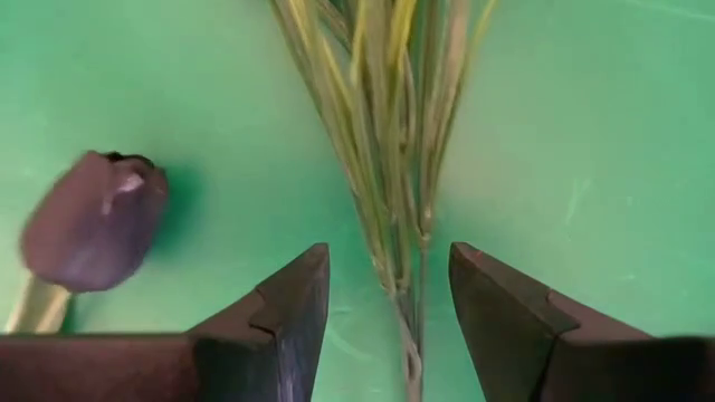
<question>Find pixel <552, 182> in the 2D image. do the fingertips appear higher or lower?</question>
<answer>lower</answer>
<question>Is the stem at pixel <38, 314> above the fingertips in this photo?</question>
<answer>no</answer>
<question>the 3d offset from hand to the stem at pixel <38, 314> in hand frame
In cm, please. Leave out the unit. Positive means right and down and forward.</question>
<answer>(-12.4, +2.9, +1.0)</answer>
